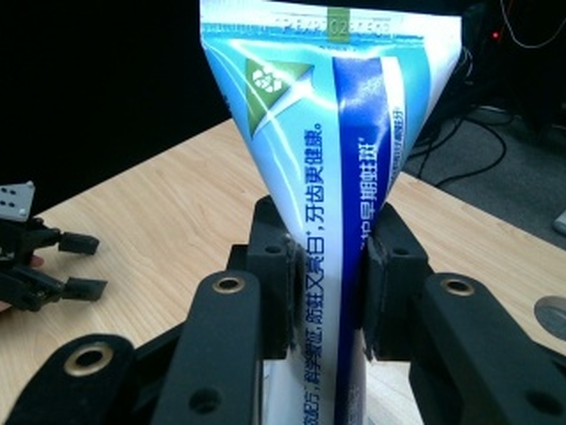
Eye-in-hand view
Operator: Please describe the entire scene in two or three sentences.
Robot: A black gripper holds a blue and white tube printed with Chinese characters upright above a light wood-grain table. Part of another black gripper is visible at the left edge. The background is dark, with black cables lying on a grey floor at the right.
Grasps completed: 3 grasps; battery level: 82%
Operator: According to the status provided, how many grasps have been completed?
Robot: Three grasps have been completed.
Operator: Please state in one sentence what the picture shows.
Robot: The picture shows a blue and white tube with Chinese lettering held between the jaws of a black gripper over a wooden-looking table.
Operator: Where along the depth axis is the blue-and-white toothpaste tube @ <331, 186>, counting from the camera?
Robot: 8.3 cm
